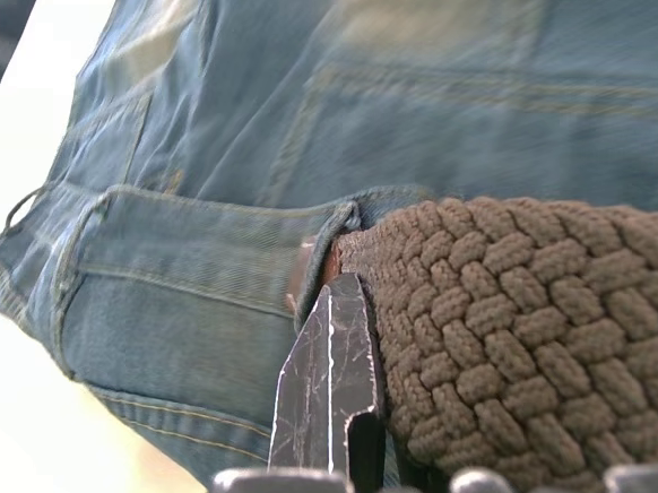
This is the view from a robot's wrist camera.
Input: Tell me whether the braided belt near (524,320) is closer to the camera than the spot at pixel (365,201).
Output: Yes.
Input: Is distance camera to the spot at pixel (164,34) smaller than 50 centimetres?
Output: Yes.
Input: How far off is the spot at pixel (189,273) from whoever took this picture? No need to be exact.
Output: 18 centimetres.
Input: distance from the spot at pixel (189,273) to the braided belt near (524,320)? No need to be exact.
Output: 15 centimetres.
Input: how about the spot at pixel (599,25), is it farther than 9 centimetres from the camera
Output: Yes.
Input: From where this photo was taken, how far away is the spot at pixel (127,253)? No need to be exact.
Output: 20 centimetres.
